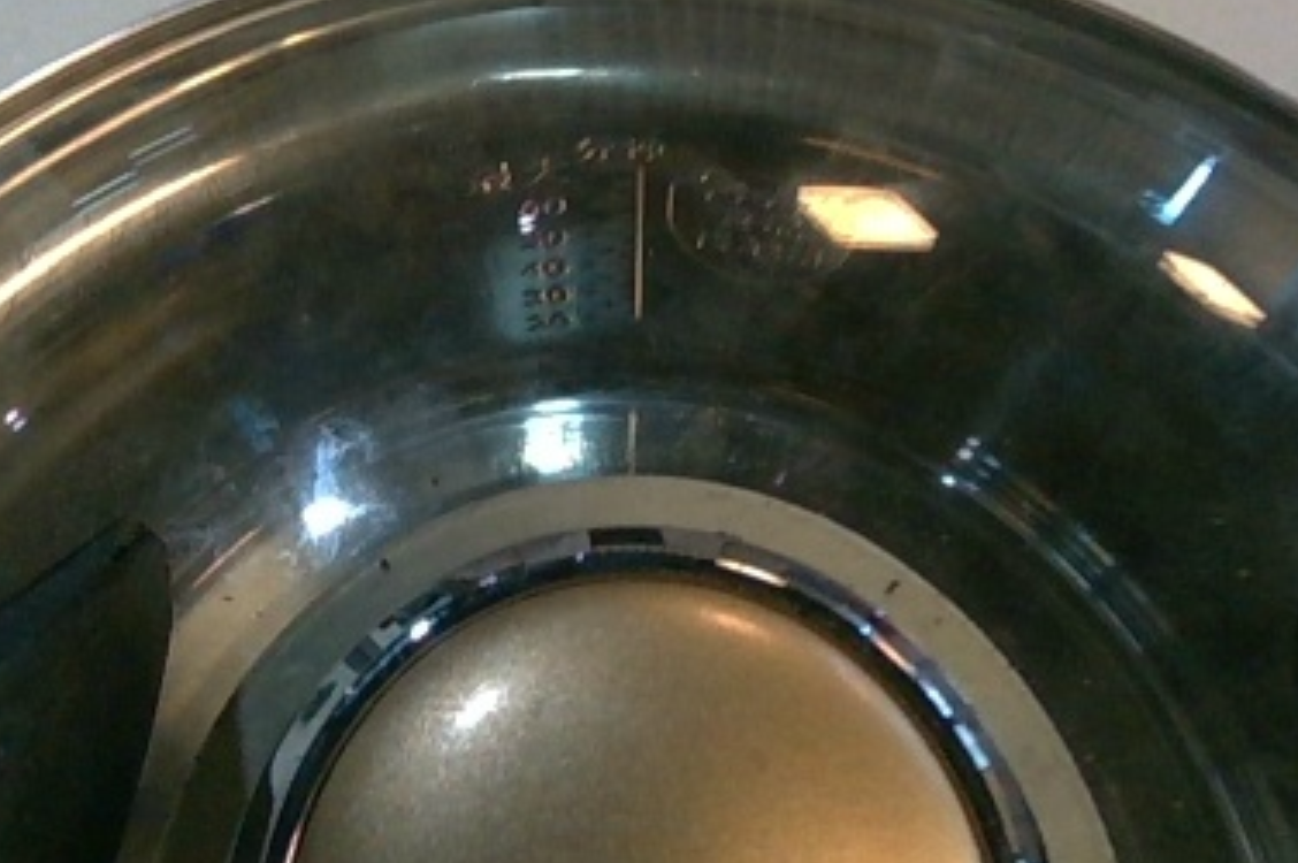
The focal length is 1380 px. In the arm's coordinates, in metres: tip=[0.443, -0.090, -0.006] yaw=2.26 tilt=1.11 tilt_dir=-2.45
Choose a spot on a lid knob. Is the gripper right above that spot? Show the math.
Lid knob: pixel (643, 857)
Where the gripper would land: (726, 580)
Gap right in the image ≈ -0.007 m
Gap up in the image ≈ -0.021 m
Image right, in the arm's axes = (cos(yaw), sin(yaw)) = (cos(2.26), sin(2.26)) = (-0.636, 0.772)
Image up, in the arm's axes = (-sin(yaw), cos(yaw)) = (-0.772, -0.636)
Move = gap right × image right + gap up × image up = -0.007 × (-0.636, 0.772) + (-0.021) × (-0.772, -0.636) = (0.021, 0.008) m
Target = tip + move = (0.443, -0.090) + (0.021, 0.008) = (0.464, -0.082) m
Distance to move = √(0.021² + 0.008²) = 0.022 m
Lined up (within 0.02 m)? 0.022 ≥ 0.02, so no
